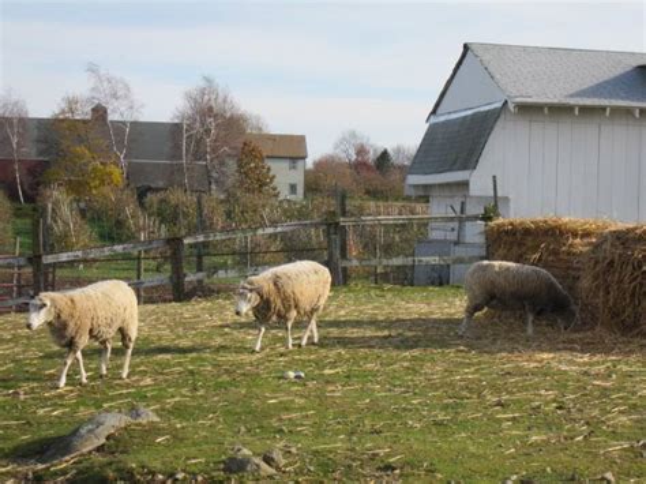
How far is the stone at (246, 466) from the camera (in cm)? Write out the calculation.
Edge pixels: (222, 467), (276, 471)
Physical size ≈ 35.3 cm
Apparent size = √((276 − 222)² + (471 − 467)²) = 54 px
Focal length ≈ 930 px
Distance from the camera = focal length × physical size ÷ apparent size = 930 × 35.3 ÷ 54 = 607.9 cm
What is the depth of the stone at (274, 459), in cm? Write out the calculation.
Edge pixels: (262, 459), (284, 459)
Physical size ≈ 14.5 cm
Apparent size = 284 − 262 = 22 px
Distance from the camera = focal length × physical size ÷ apparent size = 930 × 14.5 ÷ 22 = 613.0 cm
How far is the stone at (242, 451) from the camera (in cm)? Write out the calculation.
Edge pixels: (233, 451), (253, 452)
Physical size ≈ 13.9 cm
Apparent size = √((253 − 233)² + (452 − 451)²) = 20 px
Distance from the camera = focal length × physical size ÷ apparent size = 930 × 13.9 ÷ 20 = 646.4 cm
